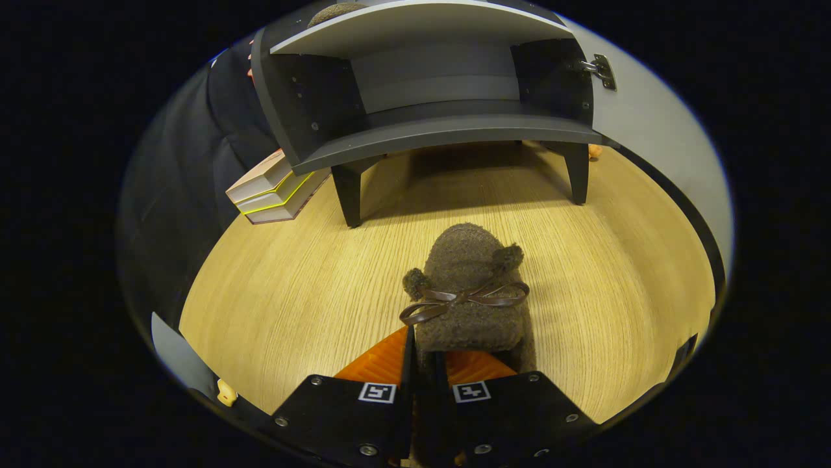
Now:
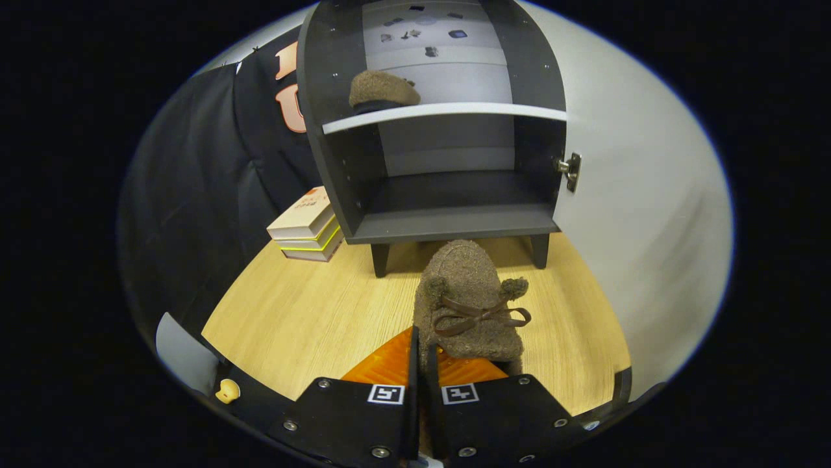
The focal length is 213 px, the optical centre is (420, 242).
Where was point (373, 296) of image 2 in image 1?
[343, 254]
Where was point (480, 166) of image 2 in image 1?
[477, 95]
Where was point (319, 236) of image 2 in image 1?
[279, 188]
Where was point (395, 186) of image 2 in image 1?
[372, 118]
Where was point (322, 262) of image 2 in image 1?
[287, 221]
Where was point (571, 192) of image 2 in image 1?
[612, 91]
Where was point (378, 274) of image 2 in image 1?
[350, 224]
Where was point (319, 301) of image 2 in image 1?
[276, 269]
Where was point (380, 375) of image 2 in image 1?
on the gripper
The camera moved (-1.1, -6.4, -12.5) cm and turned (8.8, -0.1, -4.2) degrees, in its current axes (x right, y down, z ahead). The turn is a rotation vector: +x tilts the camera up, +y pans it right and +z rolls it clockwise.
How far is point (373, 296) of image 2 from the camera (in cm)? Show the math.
Match in image 1: (343, 254)
Lens distortion: too large to triangulate
Estimated depth ≈ 36.4 cm
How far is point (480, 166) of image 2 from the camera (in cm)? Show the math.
Match in image 1: (477, 95)
Lens distortion: too large to triangulate
Estimated depth ≈ 50.9 cm
